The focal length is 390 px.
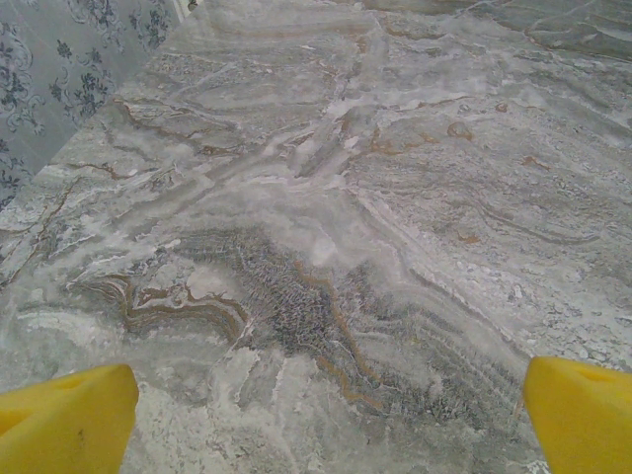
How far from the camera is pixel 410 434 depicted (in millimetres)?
130

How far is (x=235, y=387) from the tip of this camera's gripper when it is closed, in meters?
0.064

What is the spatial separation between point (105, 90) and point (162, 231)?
0.226 m

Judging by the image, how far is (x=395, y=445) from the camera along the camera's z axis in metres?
0.128

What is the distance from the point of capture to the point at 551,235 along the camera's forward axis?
172 mm

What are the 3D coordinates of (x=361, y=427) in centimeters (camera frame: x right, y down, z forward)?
(1.4, 6.5, 13.2)

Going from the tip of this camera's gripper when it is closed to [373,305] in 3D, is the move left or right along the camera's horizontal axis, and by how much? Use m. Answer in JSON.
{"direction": "right", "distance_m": 0.020}

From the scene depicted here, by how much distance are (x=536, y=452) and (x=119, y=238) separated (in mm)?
196

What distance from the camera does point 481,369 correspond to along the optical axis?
14.0cm

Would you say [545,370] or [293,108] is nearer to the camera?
[545,370]

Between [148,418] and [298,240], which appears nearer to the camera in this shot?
[148,418]

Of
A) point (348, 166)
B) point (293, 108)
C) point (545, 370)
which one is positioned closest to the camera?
point (545, 370)

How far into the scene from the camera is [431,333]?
0.493ft

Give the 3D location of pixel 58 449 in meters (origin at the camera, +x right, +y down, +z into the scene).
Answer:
(-0.047, 0.038, 0.069)

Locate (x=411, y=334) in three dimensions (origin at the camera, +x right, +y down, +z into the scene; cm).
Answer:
(3.5, 3.8, 15.1)

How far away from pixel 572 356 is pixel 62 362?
197 mm

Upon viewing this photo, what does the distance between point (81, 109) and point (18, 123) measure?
0.189ft

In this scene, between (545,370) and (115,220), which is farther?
(115,220)

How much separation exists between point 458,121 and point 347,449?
181mm

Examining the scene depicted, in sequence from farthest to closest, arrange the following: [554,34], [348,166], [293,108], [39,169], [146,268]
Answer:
[39,169], [554,34], [293,108], [348,166], [146,268]

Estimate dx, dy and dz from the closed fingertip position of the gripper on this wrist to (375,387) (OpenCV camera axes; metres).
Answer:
(0.019, 0.019, 0.047)

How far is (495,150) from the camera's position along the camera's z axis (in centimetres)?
20.6

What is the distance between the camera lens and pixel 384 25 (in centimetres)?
29.8

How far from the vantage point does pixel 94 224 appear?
0.199m

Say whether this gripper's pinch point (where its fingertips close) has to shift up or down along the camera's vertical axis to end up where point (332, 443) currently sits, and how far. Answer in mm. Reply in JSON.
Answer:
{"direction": "down", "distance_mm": 35}

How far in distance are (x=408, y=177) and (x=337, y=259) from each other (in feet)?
0.202

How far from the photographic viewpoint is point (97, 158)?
231 mm
